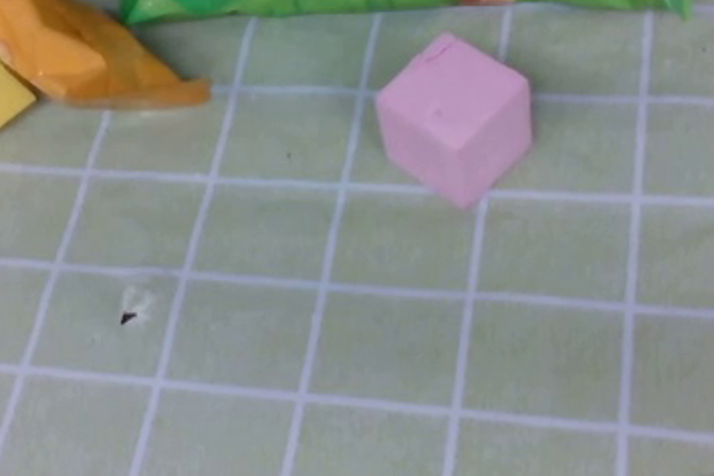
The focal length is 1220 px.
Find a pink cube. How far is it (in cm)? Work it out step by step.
Position in the image: (448, 117)
Opposite edges: (405, 170), (507, 64)
Span in the image = sqrt((507 - 405)^2 + (170 - 64)^2) = 147 px
Physical span ≈ 4.9 cm
Distance = focal length * physical span / span in the image = 1220 * 4.9 / 147 = 40.7 cm
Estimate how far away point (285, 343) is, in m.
0.389
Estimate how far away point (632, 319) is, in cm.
36.9
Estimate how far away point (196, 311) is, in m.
0.402
